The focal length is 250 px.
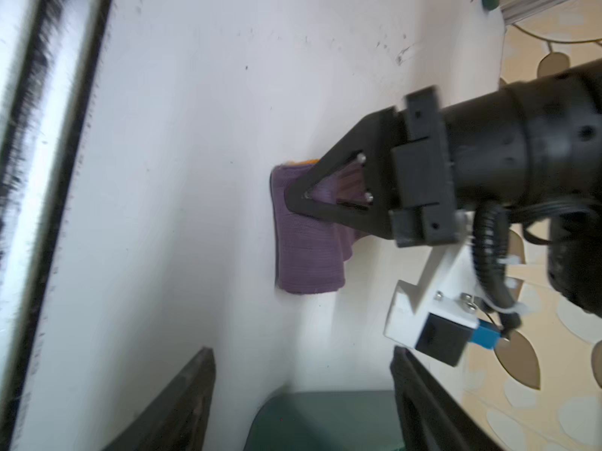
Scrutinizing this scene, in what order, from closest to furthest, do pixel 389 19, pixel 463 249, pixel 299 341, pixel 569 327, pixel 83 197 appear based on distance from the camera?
pixel 83 197, pixel 463 249, pixel 299 341, pixel 389 19, pixel 569 327

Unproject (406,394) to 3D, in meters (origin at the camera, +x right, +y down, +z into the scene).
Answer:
(0.034, 0.051, 0.083)

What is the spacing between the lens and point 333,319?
0.26m

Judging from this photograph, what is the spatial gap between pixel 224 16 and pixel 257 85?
4.1 centimetres

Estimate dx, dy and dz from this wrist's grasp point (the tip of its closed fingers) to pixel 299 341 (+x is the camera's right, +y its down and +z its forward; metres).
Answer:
(0.000, 0.047, 0.130)

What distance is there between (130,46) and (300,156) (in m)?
0.12

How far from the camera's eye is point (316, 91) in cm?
21.2

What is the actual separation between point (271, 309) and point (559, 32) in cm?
86.2

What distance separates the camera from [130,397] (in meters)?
0.14

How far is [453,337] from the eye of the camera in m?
0.15

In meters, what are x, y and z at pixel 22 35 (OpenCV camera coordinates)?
(-0.116, -0.074, 0.103)

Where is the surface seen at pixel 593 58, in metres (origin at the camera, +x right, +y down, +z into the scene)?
(0.619, -0.333, 0.525)

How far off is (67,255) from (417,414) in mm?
157

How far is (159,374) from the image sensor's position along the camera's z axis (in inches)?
5.99

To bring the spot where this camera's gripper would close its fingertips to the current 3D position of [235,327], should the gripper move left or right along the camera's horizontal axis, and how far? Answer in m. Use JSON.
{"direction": "left", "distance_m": 0.046}

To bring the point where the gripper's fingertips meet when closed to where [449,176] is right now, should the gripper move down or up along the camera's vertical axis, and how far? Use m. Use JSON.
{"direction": "up", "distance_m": 0.070}

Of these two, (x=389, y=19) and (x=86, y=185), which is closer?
(x=86, y=185)

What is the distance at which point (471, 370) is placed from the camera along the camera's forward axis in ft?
1.93

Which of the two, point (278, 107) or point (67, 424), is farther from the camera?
point (278, 107)

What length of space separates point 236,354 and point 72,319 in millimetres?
99

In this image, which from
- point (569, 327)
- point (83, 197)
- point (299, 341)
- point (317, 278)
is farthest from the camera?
point (569, 327)

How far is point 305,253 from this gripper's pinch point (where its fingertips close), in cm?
9.5

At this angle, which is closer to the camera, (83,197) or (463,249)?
(83,197)

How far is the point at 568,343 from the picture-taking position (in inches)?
19.36

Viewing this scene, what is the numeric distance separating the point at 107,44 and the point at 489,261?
0.22m

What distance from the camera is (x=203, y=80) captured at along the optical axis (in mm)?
153

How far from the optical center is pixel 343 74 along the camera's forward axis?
234 mm
